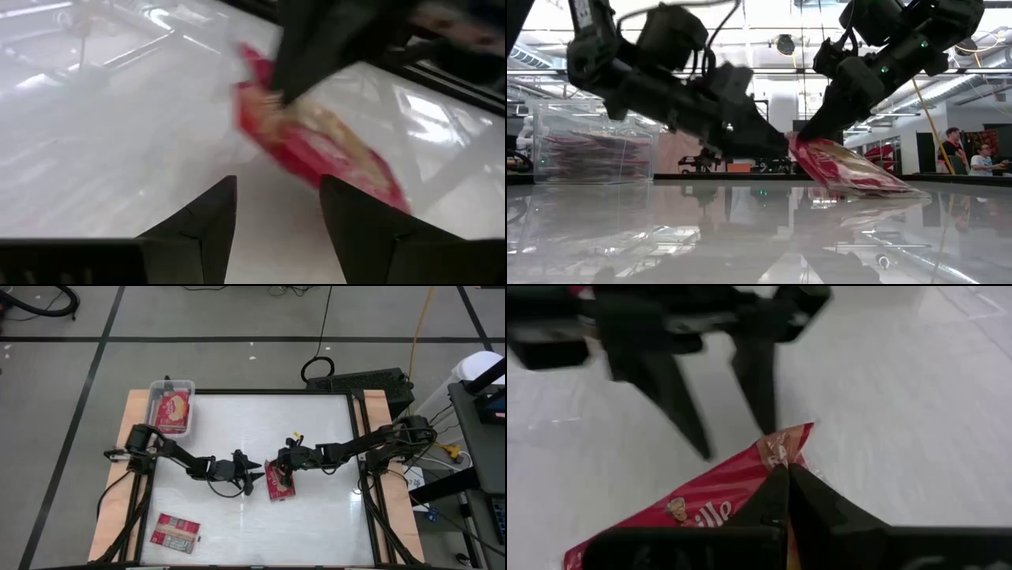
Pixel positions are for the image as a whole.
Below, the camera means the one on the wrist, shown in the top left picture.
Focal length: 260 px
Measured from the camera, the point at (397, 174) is 23.7 centimetres away.
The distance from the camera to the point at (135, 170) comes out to 16.4 centimetres.
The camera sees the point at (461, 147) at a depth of 31.3 centimetres.
